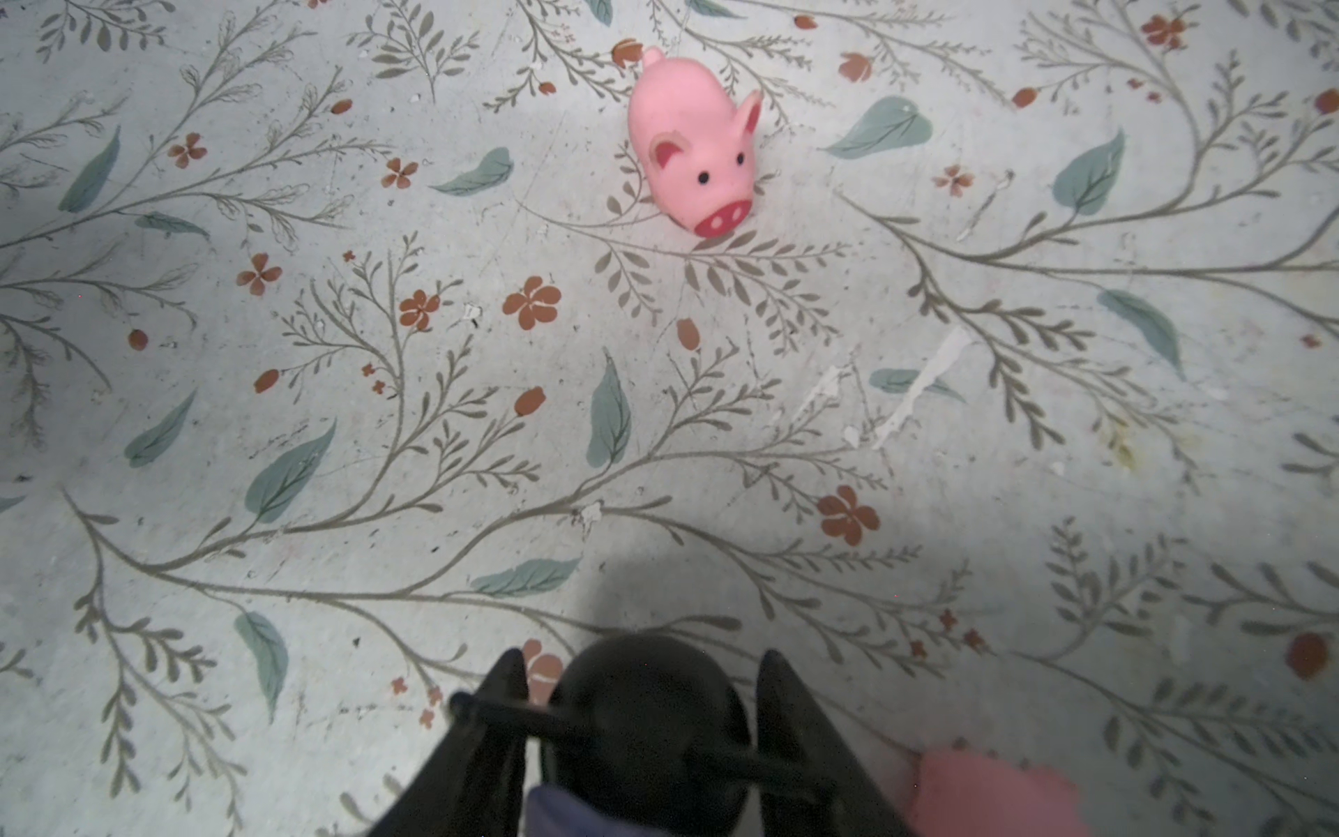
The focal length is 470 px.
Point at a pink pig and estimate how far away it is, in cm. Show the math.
Pixel: (696, 145)
Endpoints: (630, 138), (754, 149)
Apparent size = √((754 - 630)² + (149 - 138)²) = 124 px
Actual size ≈ 3.5 cm
Distance = focal length × actual size / apparent size = 470 × 3.5 / 124 = 13.3 cm
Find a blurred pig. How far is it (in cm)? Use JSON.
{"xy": [992, 790], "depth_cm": 8.7}
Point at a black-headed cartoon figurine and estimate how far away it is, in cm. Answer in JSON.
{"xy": [646, 724], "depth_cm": 7.6}
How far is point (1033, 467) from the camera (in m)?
0.120
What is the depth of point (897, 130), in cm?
14.8
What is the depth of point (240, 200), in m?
0.162
